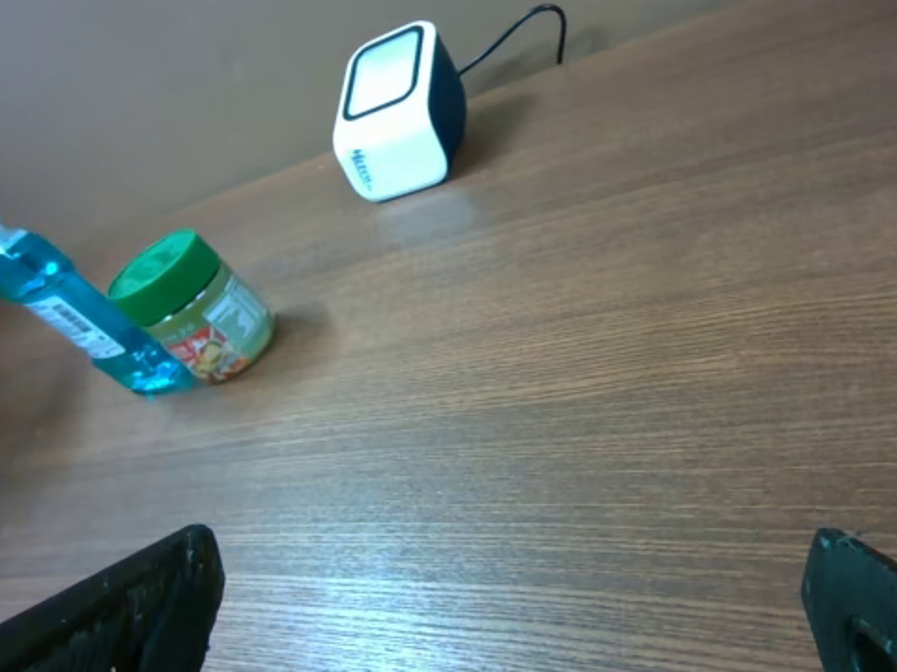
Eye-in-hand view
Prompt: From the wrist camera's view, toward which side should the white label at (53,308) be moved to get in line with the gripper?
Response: Right

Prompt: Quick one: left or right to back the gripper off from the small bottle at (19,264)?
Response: Right

